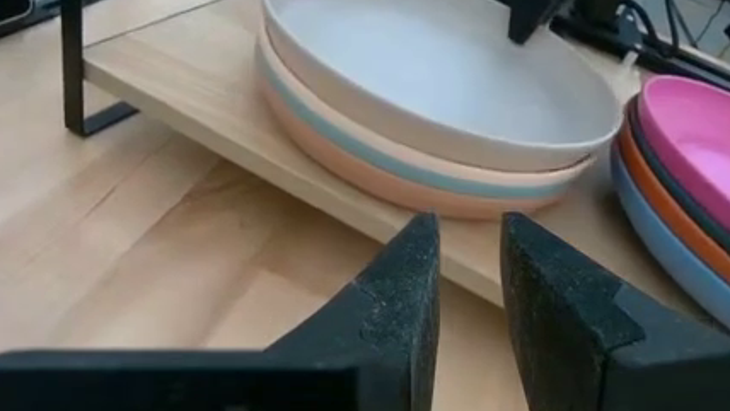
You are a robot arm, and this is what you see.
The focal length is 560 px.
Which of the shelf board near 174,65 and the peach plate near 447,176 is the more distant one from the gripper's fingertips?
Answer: the shelf board
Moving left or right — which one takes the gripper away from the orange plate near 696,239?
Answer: left
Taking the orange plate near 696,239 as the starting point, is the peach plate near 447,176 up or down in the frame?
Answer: up
